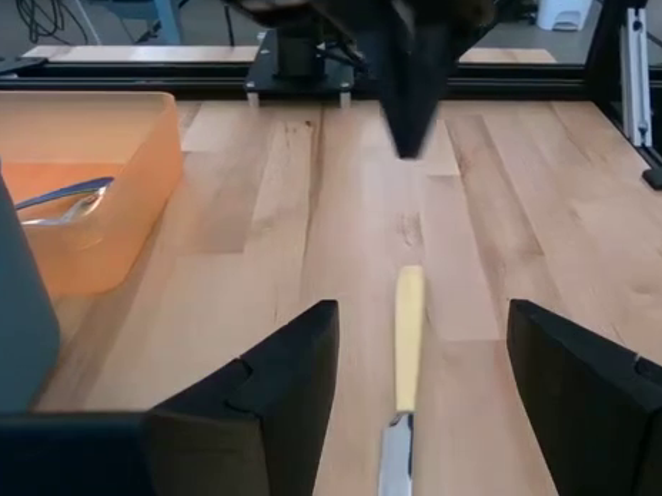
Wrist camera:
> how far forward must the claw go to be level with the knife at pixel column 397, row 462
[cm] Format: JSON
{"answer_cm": 8.4}
